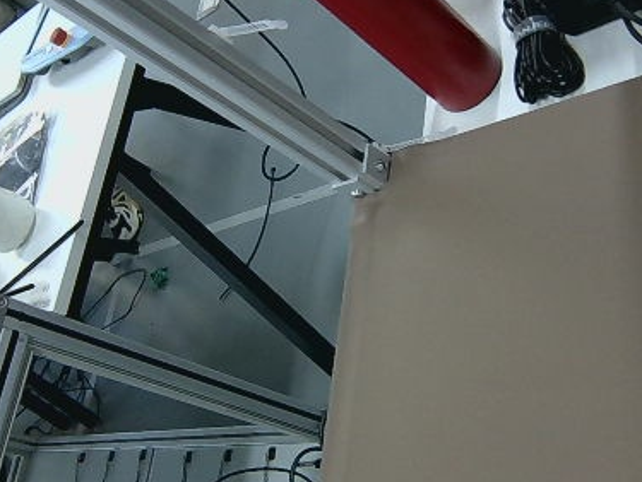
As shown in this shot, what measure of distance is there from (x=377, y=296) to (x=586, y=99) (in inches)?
7.73

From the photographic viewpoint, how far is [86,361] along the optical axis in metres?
1.009

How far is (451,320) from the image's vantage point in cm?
51.0

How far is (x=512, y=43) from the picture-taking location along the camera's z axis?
65.0cm

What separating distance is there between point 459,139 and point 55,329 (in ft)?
1.970

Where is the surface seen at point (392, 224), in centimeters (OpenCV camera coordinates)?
(5.4, -1.2, 59.7)

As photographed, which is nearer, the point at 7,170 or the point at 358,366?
the point at 358,366

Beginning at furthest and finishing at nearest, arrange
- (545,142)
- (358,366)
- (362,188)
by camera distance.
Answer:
(362,188) > (358,366) > (545,142)

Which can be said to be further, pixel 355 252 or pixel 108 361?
pixel 108 361

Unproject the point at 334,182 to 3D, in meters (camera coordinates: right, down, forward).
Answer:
(0.010, -0.044, 0.592)

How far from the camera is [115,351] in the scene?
104.2 cm

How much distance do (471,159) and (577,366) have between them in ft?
0.604

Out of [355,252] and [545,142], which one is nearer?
[545,142]

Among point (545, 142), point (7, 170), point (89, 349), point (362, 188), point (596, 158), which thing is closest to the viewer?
point (596, 158)

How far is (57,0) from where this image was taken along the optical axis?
1.483 feet

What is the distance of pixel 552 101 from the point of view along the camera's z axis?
22.88 inches

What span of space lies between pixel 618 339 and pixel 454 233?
0.494 ft

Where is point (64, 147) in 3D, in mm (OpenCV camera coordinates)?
(-382, -139, 1196)

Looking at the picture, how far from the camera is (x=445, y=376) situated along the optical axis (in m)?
0.494

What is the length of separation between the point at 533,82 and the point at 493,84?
0.071m

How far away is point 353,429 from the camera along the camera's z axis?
0.535 meters

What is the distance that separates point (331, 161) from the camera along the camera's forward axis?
57.7 centimetres

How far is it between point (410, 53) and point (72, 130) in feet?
2.404
